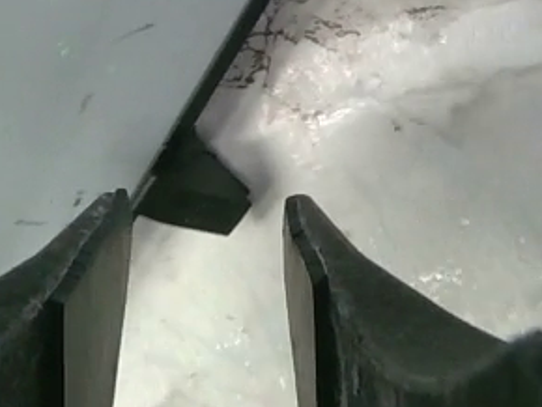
- At what distance from the camera does the spot at pixel (x=524, y=84) appear?
- About 0.167 meters.
- What distance separates the spot at pixel (x=423, y=254) from the camera?
- About 0.189 meters.
- If I'm looking through this camera, how far away is the spot at pixel (x=421, y=239)?
- About 0.188 meters.
- If I'm looking through this camera, how far away is the spot at pixel (x=387, y=2)?
- About 0.176 meters.
- Check whether the distance from the camera to the spot at pixel (x=479, y=120) exceeds 0.1 meters. Return a boolean.
- True
